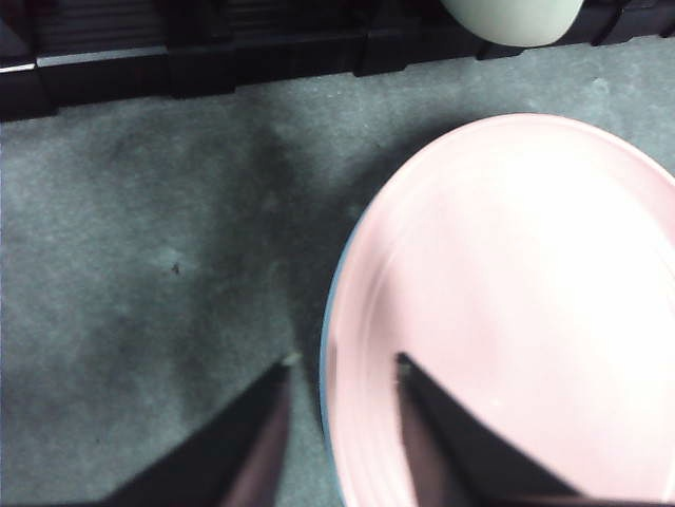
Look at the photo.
far object point x=130, y=353 vs point x=448, y=367:
point x=448, y=367
depth gap point x=567, y=444 vs point x=4, y=298:
45 mm
spatial distance point x=448, y=367 to point x=4, y=298:
154 mm
additional distance point x=519, y=243 beyond point x=124, y=446:
58 mm
real distance point x=554, y=214 to point x=519, y=243:
24 mm
point x=554, y=214 depth value:
217 mm
